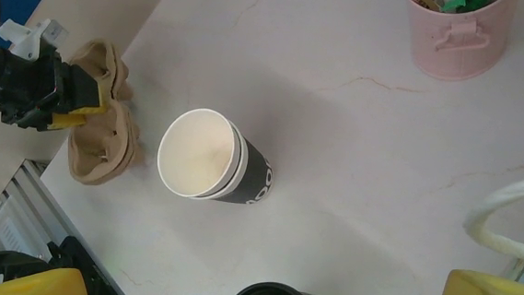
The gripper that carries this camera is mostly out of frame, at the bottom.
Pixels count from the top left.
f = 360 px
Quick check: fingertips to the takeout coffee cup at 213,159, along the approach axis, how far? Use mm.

315 mm.

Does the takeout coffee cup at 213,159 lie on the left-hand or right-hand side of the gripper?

Left.

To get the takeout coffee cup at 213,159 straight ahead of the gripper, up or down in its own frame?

Down.

